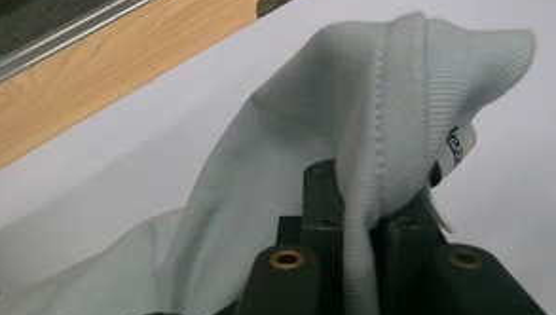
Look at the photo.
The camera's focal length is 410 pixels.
### How far is the cloth at (418, 105) from me, looking through this camera in centimeters? Roughly is fine. Use a full sentence.
Measured from the camera, the cloth at (418, 105) is 8 cm away.

### Judge whether the spot at pixel (281, 133) lies more than 6 cm away from the camera. (Y/N)
Y.

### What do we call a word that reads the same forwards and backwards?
A word that reads the same in both directions is called a palindrome.

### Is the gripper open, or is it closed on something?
Closed on some fabric

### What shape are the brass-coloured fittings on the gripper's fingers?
Round, like rings

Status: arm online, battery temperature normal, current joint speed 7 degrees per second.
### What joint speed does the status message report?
7 degrees per second

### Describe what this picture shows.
A black gripper is pinching a pale grey-blue piece of stitched fabric above a white surface with a wood-coloured edge.

